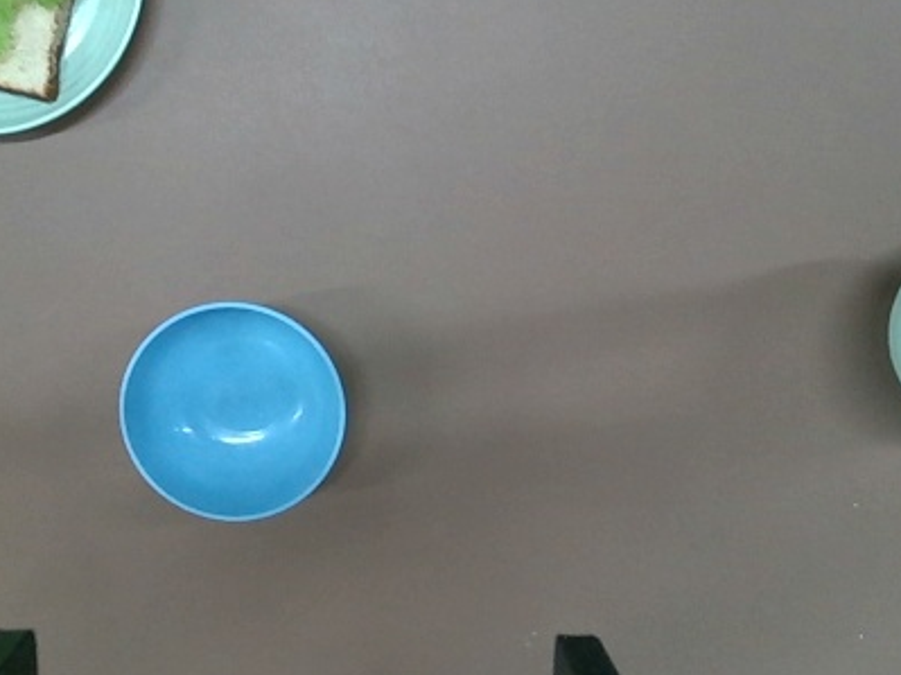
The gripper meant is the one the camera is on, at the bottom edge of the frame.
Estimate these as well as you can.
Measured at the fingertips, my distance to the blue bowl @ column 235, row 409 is 408 mm.
